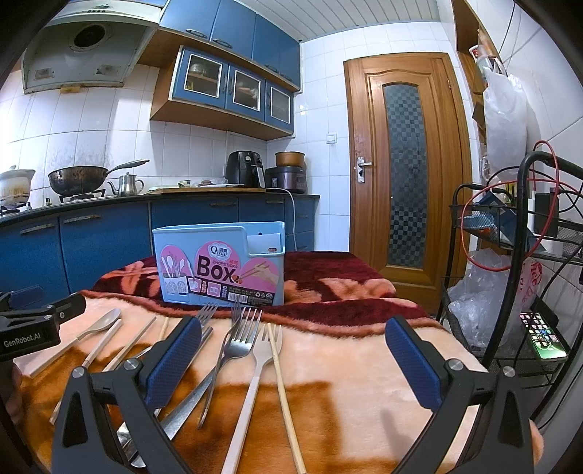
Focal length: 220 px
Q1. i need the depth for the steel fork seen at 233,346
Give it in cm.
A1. 19.3 cm.

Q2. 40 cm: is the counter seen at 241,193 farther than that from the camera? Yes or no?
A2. Yes.

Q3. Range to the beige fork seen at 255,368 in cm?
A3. 16.7 cm.

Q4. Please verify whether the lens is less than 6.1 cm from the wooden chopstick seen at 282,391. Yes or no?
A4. No.

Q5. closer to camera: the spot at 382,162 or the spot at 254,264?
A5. The spot at 254,264.

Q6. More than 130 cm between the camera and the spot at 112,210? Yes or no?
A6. No.

